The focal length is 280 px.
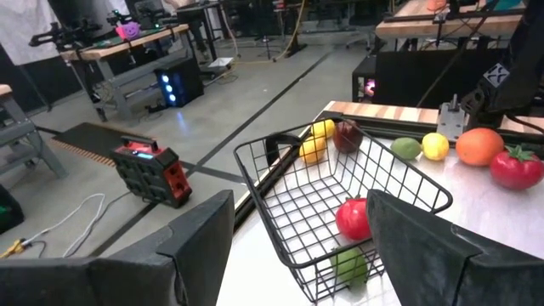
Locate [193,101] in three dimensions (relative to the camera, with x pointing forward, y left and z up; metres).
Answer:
(3.613, 1.070, 0.709)

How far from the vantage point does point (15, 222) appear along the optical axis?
2039mm

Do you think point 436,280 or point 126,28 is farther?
point 126,28

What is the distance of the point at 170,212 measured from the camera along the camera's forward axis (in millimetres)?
1858

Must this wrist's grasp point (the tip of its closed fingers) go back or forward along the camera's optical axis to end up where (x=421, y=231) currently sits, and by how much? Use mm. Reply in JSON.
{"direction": "back", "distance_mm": 37}

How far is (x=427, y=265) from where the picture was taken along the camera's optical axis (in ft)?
0.23

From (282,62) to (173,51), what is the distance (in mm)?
1721

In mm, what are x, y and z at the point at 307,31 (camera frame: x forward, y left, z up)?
(5249, -623, 2367)

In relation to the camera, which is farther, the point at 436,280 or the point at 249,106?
the point at 249,106

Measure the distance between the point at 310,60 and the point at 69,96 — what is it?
395.5 cm

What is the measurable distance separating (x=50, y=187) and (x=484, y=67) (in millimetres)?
3276

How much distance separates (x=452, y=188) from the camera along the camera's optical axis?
0.51 meters

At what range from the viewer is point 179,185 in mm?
1847

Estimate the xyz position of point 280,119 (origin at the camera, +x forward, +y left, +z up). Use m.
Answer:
(2.808, -0.054, 0.367)

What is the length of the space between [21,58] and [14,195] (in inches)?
89.35

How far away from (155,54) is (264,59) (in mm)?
1863

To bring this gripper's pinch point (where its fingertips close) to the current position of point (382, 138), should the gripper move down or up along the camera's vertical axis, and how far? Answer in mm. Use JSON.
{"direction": "up", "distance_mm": 62}

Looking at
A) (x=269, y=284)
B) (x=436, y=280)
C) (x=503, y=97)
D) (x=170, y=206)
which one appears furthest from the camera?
(x=170, y=206)

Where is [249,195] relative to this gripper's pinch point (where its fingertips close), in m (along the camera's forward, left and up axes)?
(0.447, 0.061, -0.061)

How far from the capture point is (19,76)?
151.14 inches

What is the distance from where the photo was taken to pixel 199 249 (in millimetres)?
69

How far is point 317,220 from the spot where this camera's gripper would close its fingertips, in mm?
398

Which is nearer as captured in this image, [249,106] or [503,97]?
[503,97]

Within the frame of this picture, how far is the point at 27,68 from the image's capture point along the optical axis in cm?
388.0

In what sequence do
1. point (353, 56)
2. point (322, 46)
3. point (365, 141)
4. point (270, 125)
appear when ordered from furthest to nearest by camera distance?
point (322, 46) > point (353, 56) > point (270, 125) > point (365, 141)

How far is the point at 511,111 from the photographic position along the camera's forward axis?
51.2cm

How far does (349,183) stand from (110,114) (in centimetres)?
386.5
